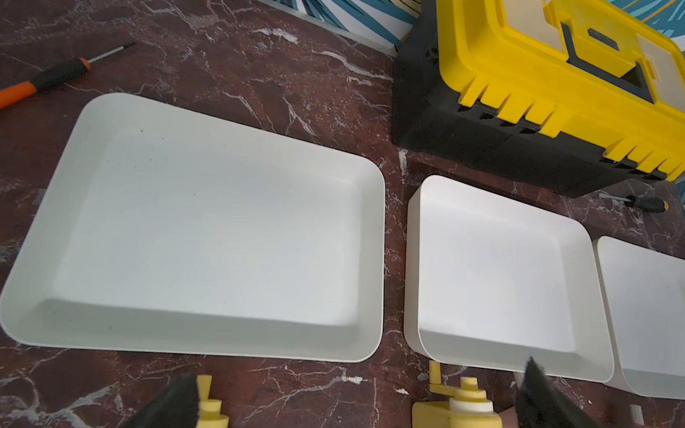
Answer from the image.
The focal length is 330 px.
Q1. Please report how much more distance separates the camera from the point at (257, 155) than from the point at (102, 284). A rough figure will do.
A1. Close to 69 mm.

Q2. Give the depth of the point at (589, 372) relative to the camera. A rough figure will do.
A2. About 377 mm from the camera.

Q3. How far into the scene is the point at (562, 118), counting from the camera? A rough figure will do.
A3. Somewhere near 312 mm.

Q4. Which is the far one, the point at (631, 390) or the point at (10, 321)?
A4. The point at (631, 390) is farther.

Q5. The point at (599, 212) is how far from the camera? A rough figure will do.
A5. About 530 mm.

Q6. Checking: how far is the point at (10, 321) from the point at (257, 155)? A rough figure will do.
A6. Around 211 mm, point to point.

